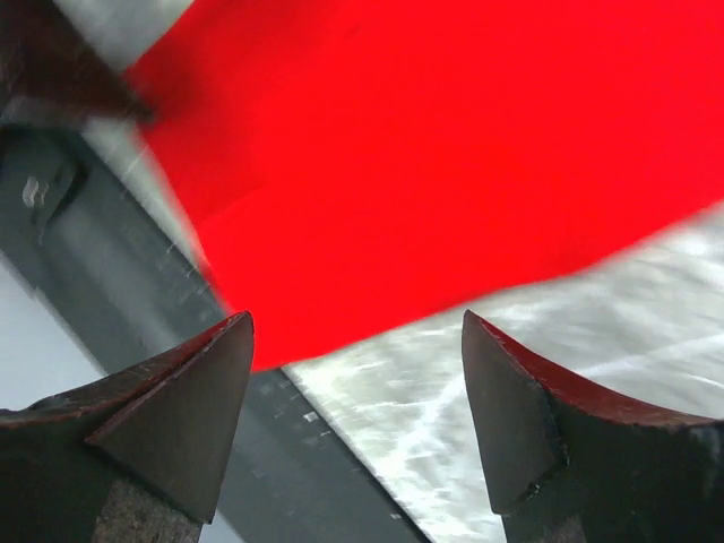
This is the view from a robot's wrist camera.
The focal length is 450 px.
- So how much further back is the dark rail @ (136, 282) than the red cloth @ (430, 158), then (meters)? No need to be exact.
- Approx. 0.08 meters.
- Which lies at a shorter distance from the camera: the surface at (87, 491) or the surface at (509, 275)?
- The surface at (87, 491).
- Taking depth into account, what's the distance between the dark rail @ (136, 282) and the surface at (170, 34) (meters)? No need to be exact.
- Approx. 0.15 meters.
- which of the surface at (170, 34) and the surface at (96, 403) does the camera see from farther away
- The surface at (170, 34).
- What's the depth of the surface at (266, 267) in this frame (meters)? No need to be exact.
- Approx. 0.26 meters.
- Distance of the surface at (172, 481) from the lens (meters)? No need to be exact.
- Approx. 0.09 meters.
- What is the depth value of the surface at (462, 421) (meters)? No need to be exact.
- Approx. 0.24 meters.
